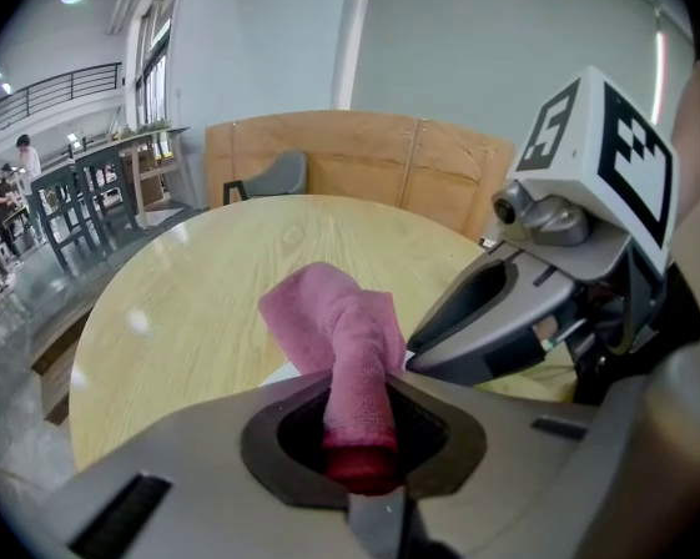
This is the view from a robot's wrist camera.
Is distance camera to the cloth smaller than 4 cm? Answer yes or no. Not visible? Then just say can't see it.
No
Tell me: point (x=246, y=251) or point (x=411, y=320), which is nearer the camera?
point (x=411, y=320)
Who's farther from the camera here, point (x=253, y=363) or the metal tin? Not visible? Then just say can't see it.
can't see it
How much farther off is point (x=288, y=301) than point (x=379, y=388) in cm? Just the number.
6.3
